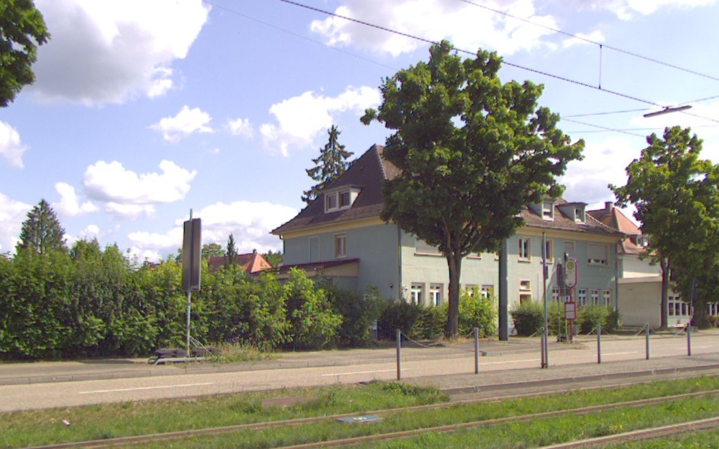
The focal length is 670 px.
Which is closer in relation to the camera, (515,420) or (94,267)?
(515,420)

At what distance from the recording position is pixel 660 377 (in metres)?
13.5

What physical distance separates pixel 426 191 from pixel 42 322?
49.6 feet

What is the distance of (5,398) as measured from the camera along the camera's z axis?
8.34 metres

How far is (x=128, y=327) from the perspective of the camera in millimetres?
20066

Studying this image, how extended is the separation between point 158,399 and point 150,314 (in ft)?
38.6

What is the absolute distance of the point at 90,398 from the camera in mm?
8959

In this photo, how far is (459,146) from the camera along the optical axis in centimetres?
2722

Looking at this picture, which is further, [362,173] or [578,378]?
[362,173]

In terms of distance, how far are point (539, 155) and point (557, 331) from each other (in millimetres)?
7645

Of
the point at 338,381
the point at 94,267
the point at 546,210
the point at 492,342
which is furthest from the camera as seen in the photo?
the point at 546,210

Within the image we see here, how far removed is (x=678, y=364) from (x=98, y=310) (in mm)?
15466

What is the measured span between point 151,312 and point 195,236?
364cm

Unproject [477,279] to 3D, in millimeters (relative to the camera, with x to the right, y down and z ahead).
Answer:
(6679, 3149, 40113)

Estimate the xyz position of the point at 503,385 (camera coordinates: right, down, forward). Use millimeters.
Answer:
(2452, 2685, 11895)

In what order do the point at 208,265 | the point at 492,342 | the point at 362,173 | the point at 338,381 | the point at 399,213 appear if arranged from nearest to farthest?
the point at 338,381
the point at 208,265
the point at 492,342
the point at 399,213
the point at 362,173

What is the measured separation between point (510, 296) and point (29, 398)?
104ft

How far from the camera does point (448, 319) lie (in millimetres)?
28888

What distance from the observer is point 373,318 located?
1209 inches

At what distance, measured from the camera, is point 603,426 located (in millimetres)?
8424

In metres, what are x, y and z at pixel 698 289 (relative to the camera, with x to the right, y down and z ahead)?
(23.69, 4.59, 51.34)

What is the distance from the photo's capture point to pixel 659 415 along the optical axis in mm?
9249
